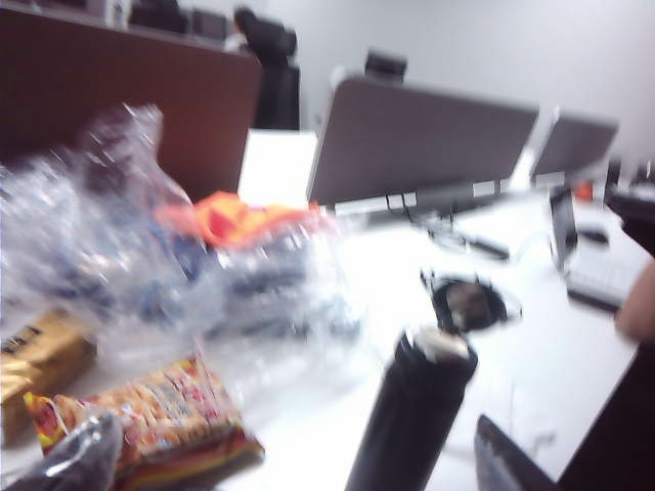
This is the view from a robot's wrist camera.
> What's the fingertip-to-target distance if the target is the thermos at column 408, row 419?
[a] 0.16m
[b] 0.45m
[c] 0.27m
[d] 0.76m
[c]
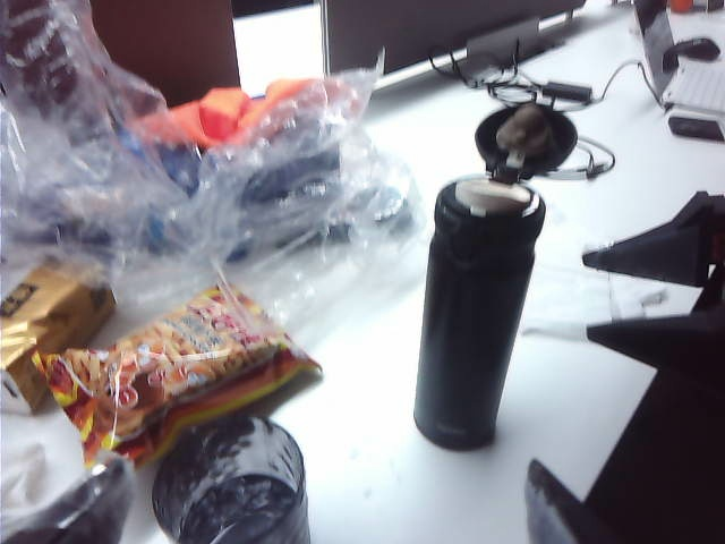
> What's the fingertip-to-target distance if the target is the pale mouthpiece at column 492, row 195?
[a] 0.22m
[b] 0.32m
[a]
